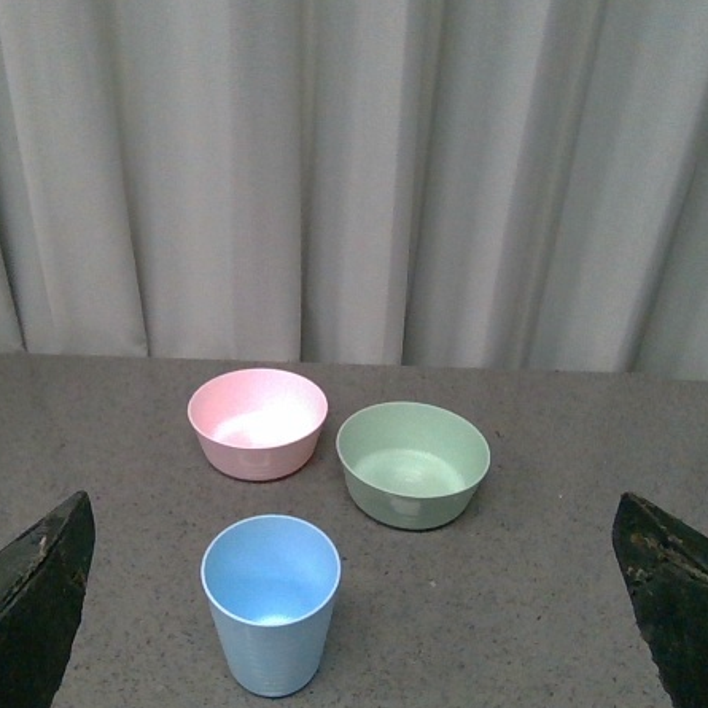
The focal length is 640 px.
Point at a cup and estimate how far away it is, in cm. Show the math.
Location: (272, 567)
Endpoints: (254, 518), (305, 683)
Apparent size = sqrt((305 - 254)^2 + (683 - 518)^2) = 173 px
Actual size ≈ 9.9 cm
Distance = focal length * actual size / apparent size = 640 * 9.9 / 173 = 36.6 cm
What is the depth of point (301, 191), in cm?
61.3
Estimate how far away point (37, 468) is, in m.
0.551
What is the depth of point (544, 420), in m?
0.612
